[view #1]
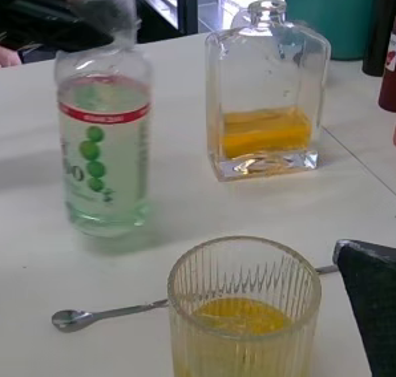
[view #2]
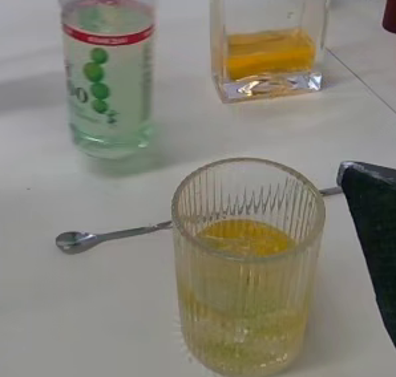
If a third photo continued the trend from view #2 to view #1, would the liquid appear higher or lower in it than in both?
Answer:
Lower
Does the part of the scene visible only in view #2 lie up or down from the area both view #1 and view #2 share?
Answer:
Down
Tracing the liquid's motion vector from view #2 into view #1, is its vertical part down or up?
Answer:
Down
